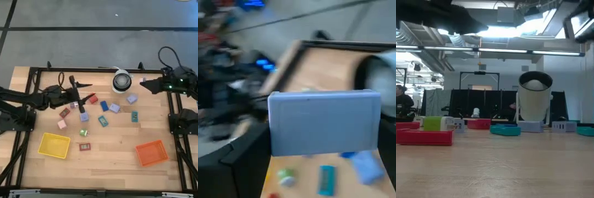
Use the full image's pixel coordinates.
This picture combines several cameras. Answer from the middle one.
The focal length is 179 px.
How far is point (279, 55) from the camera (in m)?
3.236
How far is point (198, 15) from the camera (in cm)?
440.6
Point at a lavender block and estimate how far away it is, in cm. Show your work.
Location: (323, 122)
Endpoints: (269, 124), (379, 119)
Span in pixels = sqrt((379 - 269)^2 + (124 - 119)^2) = 110 px
Real span ≈ 6.1 cm
Distance = focal length * real span / span in pixels = 179 * 6.1 / 110 = 9.9 cm
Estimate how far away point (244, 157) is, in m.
0.068
